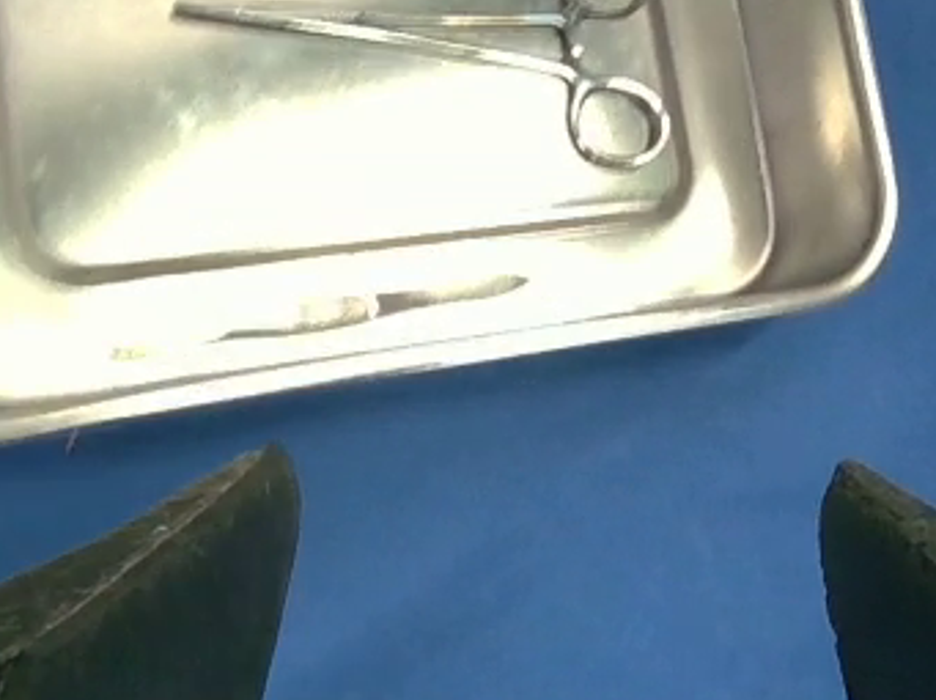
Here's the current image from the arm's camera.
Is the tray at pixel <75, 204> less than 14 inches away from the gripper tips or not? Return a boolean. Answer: True
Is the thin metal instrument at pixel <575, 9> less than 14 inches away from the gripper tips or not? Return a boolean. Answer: True
